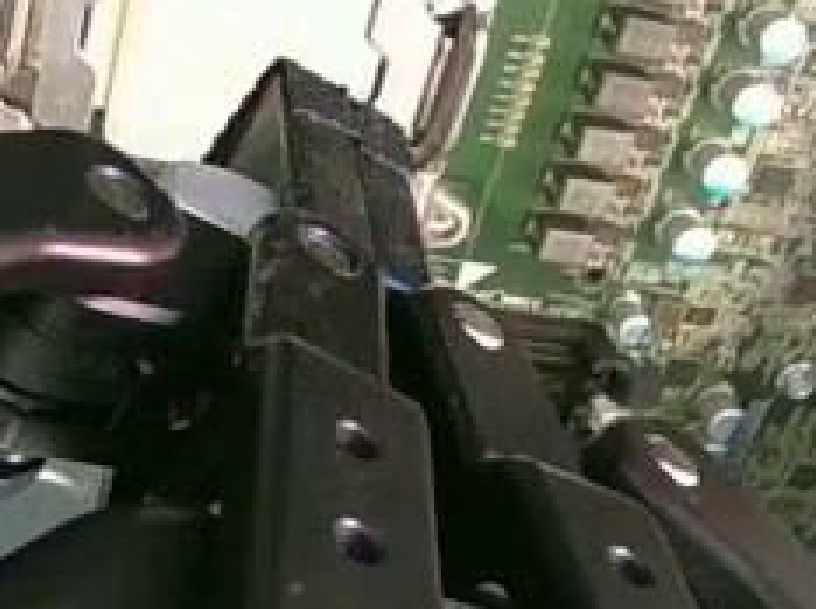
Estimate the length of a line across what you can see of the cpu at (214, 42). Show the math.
Real span ≈ 4.2 cm
Endpoints: (117, 29), (367, 64)
Span in the image = sqrt((367 - 117)^2 + (64 - 29)^2) = 252 px
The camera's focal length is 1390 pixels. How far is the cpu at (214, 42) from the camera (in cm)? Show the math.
Distance from the camera = focal length * real span / span in the image = 1390 * 4.2 / 252 = 23.2 cm
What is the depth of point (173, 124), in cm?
23.9
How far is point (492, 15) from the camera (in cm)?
24.0
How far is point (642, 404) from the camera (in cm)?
25.9
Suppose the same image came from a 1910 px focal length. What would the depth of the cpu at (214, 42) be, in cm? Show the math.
Distance from the camera = focal length * real span / span in the image = 1910 * 4.2 / 252 = 31.8 cm
